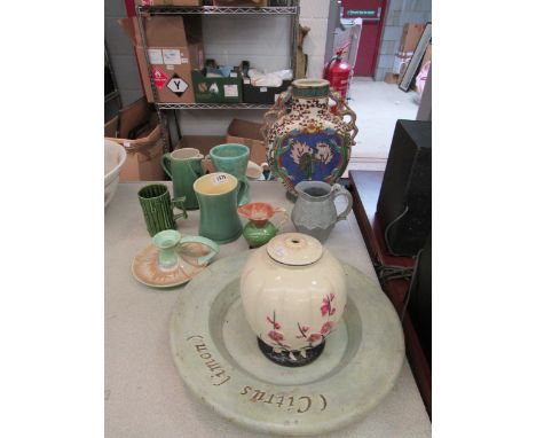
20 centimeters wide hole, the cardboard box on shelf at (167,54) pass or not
Nope.
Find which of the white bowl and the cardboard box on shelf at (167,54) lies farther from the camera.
cardboard box on shelf
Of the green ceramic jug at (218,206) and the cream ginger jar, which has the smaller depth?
cream ginger jar
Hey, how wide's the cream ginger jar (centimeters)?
14.5
